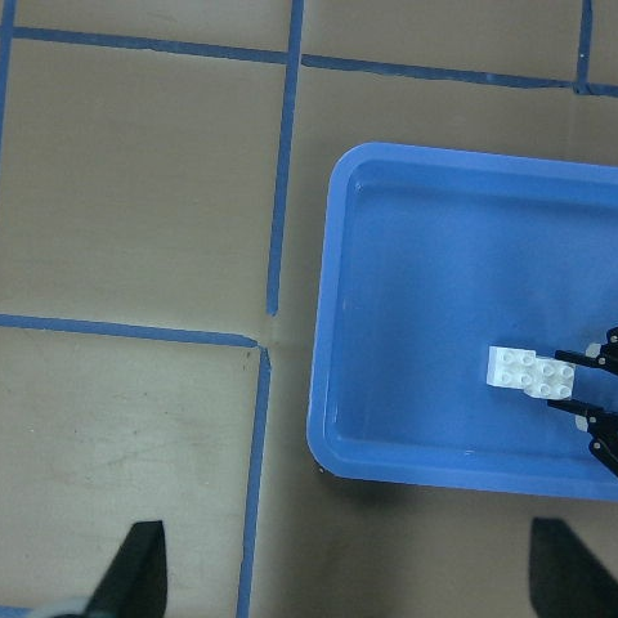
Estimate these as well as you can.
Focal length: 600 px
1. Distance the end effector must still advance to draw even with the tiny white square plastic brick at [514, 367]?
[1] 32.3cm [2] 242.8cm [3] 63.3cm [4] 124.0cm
[1] 32.3cm
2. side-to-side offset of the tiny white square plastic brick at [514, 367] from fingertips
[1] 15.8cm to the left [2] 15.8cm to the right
[2] 15.8cm to the right
